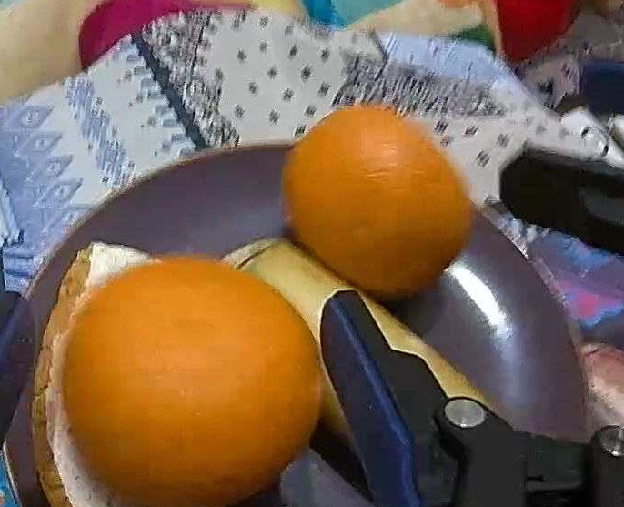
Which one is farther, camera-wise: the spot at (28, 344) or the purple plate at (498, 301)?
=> The purple plate at (498, 301).
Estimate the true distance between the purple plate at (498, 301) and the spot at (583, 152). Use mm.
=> 131 millimeters.
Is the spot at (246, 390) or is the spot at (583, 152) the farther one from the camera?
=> The spot at (583, 152).
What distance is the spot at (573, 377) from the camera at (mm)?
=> 183 millimeters.
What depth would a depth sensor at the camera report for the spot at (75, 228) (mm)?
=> 182 millimeters.
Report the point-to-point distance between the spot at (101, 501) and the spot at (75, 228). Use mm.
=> 98 millimeters.
